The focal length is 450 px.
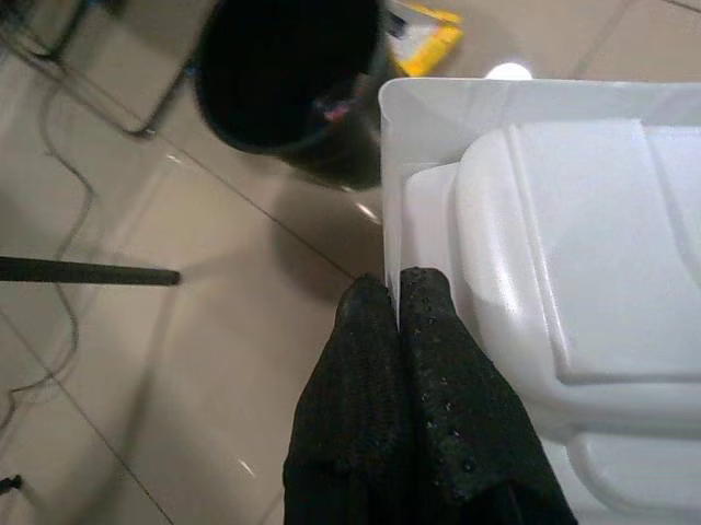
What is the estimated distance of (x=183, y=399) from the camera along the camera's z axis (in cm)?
88.2

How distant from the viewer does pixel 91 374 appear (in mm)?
965

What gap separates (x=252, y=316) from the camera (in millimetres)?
847

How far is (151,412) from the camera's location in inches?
35.63

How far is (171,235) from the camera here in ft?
3.01

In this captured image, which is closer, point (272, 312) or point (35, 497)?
point (272, 312)

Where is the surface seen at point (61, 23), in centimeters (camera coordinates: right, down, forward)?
(-71.4, -58.1, 107.3)

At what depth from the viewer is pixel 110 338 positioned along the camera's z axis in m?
0.95

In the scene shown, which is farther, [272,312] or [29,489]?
[29,489]

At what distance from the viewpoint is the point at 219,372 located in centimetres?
86.0

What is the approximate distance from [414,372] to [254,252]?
2.684 ft

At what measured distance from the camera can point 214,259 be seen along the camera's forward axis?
2.887 ft

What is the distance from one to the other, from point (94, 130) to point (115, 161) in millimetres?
102

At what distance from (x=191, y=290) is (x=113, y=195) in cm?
30.2

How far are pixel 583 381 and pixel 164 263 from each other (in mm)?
937

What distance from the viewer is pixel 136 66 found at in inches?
38.47

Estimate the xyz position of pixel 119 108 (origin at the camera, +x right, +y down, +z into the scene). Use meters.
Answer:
(-0.527, -0.343, 0.986)

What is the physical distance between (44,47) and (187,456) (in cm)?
103.6

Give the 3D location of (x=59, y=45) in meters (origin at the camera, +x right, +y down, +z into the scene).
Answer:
(-0.718, -0.527, 1.070)

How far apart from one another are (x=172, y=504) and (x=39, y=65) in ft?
3.54
